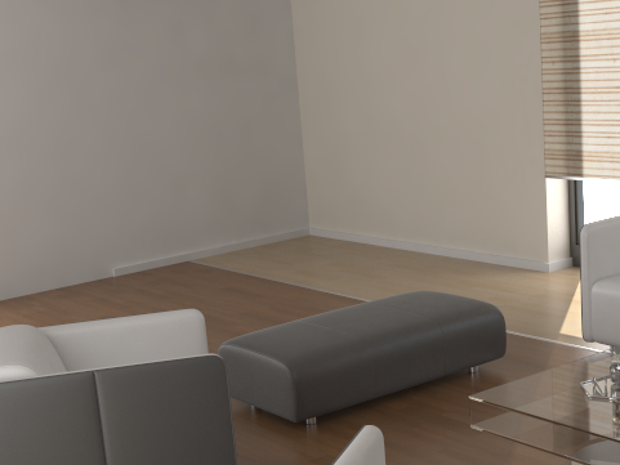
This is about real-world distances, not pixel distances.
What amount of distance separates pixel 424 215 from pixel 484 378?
319 centimetres

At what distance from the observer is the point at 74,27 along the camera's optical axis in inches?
333

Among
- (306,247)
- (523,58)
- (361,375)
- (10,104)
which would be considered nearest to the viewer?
(361,375)

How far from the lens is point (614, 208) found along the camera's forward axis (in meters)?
7.53

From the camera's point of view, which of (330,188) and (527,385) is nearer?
(527,385)

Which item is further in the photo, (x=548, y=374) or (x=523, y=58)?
(x=523, y=58)

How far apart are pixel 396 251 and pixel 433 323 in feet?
11.2

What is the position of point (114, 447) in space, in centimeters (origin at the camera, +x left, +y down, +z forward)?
(69, 75, 394)

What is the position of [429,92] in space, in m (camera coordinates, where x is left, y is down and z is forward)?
(-0.86, -1.00, 8.39)

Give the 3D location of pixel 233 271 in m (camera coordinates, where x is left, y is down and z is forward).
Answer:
(0.58, 0.29, 8.62)

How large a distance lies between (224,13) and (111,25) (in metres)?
1.01

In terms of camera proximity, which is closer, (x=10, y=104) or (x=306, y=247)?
(x=10, y=104)

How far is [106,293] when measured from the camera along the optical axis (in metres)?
8.24

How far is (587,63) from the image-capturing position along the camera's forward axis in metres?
7.19

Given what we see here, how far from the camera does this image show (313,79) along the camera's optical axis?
949 cm

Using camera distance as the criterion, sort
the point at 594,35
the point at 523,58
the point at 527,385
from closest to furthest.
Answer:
the point at 527,385
the point at 594,35
the point at 523,58

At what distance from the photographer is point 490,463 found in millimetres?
4510

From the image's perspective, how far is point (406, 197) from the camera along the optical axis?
28.9 ft

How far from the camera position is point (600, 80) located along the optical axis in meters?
7.13

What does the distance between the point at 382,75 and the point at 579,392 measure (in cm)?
480

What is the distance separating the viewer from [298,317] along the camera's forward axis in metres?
7.06

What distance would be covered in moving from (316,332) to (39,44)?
4.02 metres

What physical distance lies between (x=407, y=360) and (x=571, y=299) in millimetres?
2018
